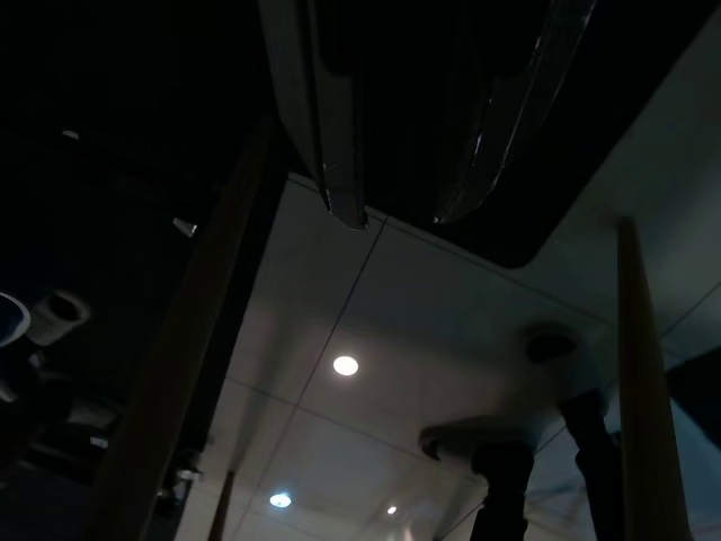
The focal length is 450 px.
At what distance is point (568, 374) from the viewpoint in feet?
2.941

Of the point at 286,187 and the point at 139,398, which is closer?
the point at 139,398

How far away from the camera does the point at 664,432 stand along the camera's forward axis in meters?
0.438

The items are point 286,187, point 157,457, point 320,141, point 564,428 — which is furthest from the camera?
point 564,428

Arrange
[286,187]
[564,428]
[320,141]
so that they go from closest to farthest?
[320,141] → [286,187] → [564,428]

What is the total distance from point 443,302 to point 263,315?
387mm

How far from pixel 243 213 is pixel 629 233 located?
1.917 feet

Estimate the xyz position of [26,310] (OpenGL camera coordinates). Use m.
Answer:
(-0.655, -0.065, -0.866)

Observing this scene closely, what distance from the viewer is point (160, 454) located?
1.113 feet

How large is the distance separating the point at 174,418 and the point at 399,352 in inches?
25.85

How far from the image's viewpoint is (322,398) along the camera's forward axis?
43.16 inches

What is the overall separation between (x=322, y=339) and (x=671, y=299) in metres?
0.679

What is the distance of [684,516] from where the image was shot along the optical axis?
0.384 meters

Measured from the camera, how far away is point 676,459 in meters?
0.426

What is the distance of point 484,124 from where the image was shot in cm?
7.3

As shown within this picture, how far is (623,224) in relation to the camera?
0.742 metres

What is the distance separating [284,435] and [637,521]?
3.118ft

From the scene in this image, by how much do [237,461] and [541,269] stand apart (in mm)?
1000

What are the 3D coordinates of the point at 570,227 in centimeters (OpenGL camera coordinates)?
(35.2, 8.5, -77.6)

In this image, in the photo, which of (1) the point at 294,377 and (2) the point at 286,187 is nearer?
(2) the point at 286,187

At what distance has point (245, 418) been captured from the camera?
3.894ft

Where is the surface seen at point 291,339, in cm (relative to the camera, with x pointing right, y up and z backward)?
(-16.4, -14.0, -101.0)

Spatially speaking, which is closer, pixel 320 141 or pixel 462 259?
pixel 320 141
